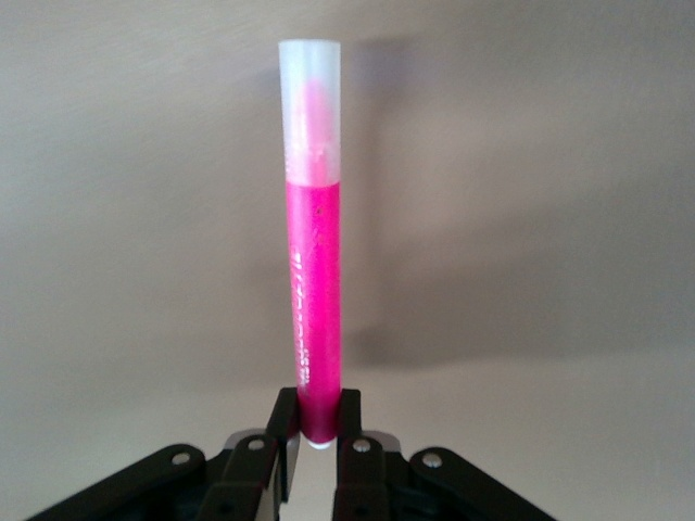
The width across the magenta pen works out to 14 mm.
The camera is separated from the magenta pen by 100 mm.
